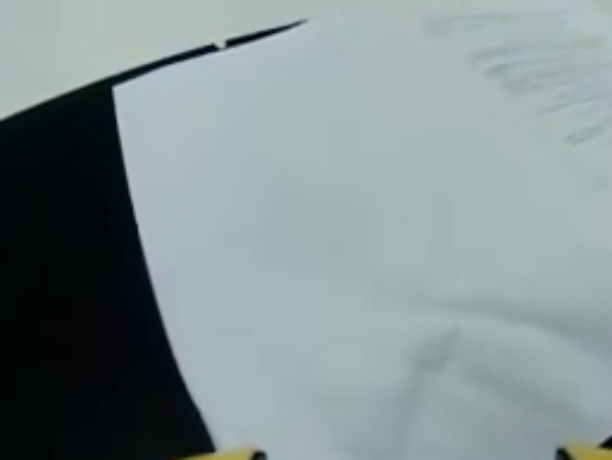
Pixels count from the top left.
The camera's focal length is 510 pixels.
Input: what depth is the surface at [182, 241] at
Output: approximately 20.2 cm
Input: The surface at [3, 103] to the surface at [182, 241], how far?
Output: approximately 22.0 cm
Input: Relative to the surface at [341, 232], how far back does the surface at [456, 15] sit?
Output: approximately 12.7 cm
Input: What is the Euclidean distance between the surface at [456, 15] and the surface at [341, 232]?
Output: approximately 21.9 cm
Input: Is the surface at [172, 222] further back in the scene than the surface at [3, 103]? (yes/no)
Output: no
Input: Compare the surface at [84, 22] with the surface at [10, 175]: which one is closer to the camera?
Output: the surface at [10, 175]
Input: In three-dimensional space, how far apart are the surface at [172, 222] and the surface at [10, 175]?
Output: approximately 12.1 cm
